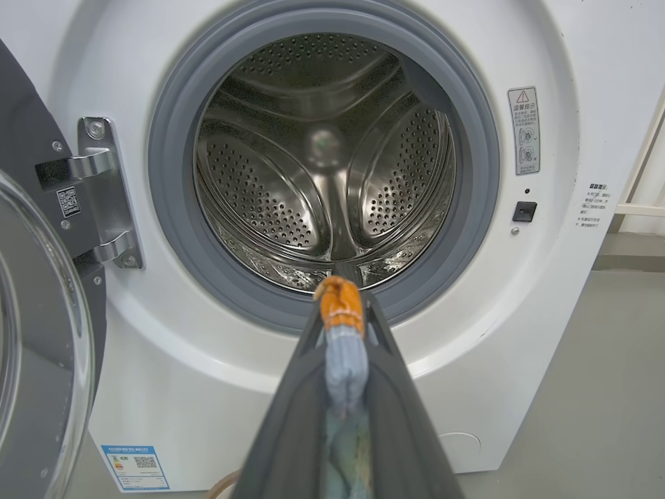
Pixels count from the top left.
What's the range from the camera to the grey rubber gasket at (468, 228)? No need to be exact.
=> I'd say 0.34m.
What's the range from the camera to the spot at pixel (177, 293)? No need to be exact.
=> I'd say 0.35m.
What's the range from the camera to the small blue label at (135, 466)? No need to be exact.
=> I'd say 0.45m.
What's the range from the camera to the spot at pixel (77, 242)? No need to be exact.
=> I'd say 0.26m.
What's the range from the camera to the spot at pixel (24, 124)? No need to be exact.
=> I'd say 0.21m.
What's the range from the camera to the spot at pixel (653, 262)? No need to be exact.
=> I'd say 1.16m.
